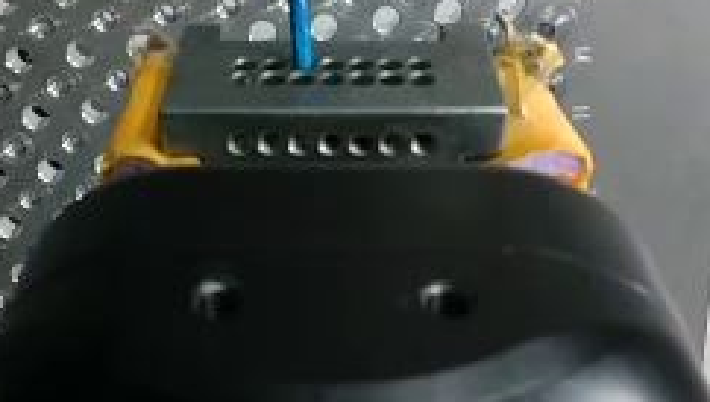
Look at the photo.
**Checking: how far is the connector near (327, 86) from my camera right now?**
12.2 cm, roughly.

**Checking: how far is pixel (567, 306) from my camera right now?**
8.1 cm, roughly.

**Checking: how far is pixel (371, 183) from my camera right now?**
9.3 cm, roughly.

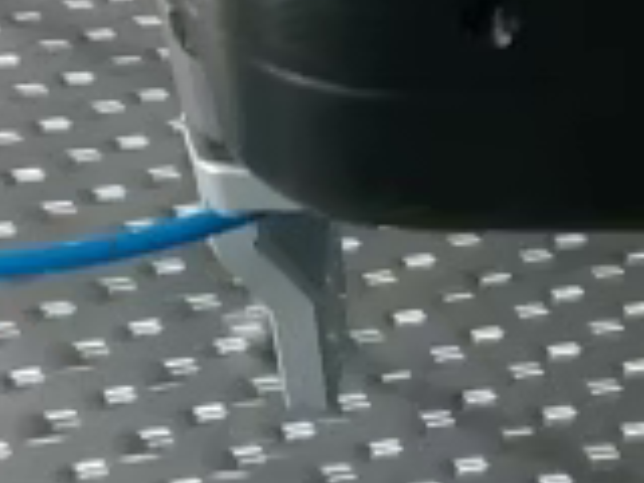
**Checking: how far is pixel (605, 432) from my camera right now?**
28.3 cm, roughly.

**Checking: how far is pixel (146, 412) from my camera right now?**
27.1 cm, roughly.

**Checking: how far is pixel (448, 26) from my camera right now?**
7.9 cm, roughly.

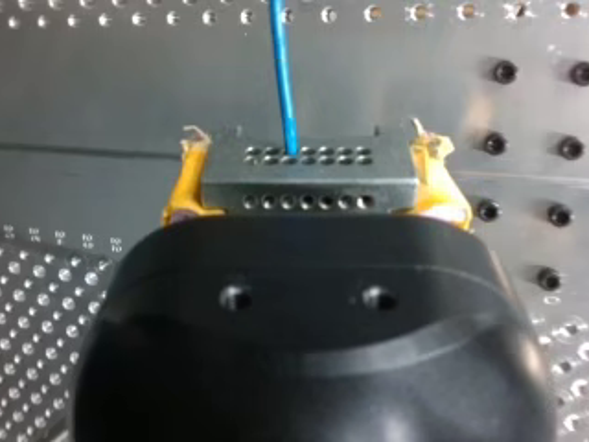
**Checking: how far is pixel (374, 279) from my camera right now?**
8.0 cm, roughly.

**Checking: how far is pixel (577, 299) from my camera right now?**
25.7 cm, roughly.

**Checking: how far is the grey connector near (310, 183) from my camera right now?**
11.8 cm, roughly.

